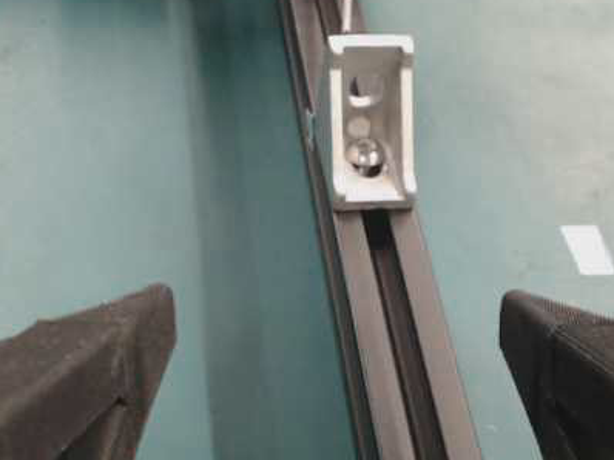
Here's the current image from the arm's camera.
nearer item, point [167, 392] vs point [480, 74]: point [167, 392]
the rail near [403, 369] camera range (cm): 19.0
point [290, 212] camera distance (cm): 26.4
the metal fitting near [372, 121] depth (from camera) (cm): 22.6
point [259, 269] depth value (cm): 24.9
depth separation point [99, 372] to point [8, 25] (cm): 17.7
measured distance the metal fitting near [372, 121] to the rail near [403, 369] (cm): 6.3
point [161, 446] depth from viewpoint (cm): 21.1
